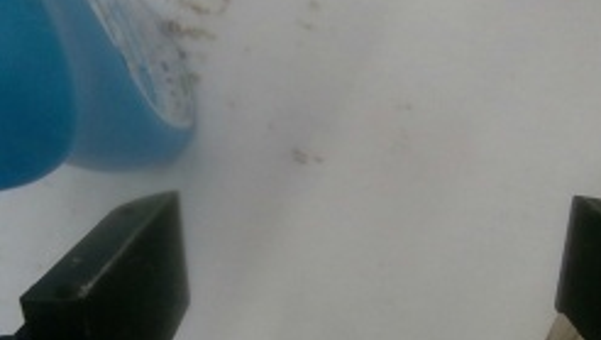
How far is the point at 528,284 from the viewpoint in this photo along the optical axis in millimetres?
277

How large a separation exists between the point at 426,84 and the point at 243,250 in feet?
0.416

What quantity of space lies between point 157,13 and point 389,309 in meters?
0.191

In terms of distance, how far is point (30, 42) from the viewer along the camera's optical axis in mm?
117

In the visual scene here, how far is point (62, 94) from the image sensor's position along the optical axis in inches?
4.93

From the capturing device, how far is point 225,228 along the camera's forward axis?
0.903 feet

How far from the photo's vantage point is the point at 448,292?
0.908ft

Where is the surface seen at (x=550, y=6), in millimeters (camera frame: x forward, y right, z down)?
(268, 126, -82)

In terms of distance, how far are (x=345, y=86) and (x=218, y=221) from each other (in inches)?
3.71

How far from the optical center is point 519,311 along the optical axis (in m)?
0.277

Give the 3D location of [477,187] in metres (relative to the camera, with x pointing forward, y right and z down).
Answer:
(0.273, 0.092, 0.009)

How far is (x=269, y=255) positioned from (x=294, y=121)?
7.1 cm

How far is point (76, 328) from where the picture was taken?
0.223 feet

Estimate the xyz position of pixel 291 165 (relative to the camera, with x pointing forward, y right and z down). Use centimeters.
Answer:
(27.3, -0.4, -0.2)

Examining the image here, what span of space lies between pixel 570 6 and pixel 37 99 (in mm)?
252

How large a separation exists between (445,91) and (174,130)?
13.6 cm

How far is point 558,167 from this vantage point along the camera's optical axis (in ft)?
0.894

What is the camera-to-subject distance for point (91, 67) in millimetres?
142
